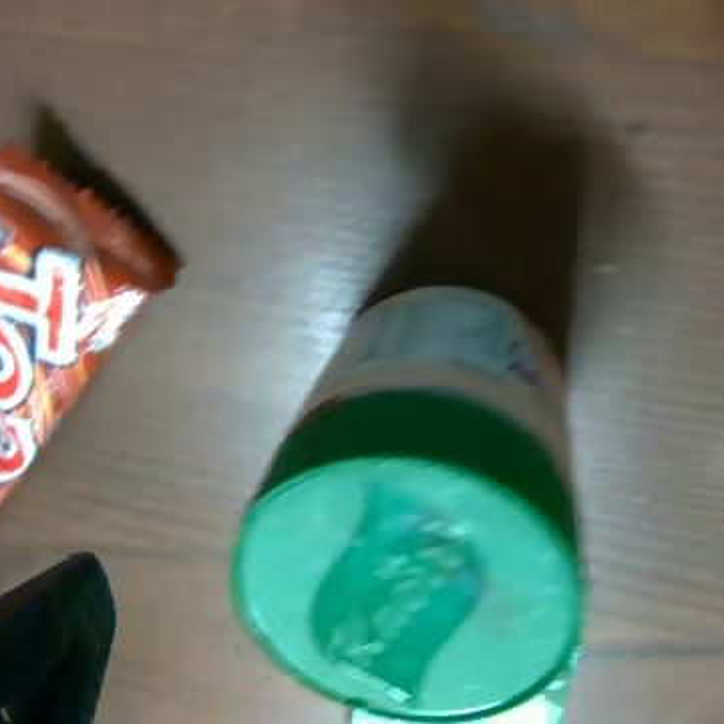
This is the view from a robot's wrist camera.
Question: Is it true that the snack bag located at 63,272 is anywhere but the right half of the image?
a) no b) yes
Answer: b

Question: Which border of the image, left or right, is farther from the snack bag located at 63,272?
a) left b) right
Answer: b

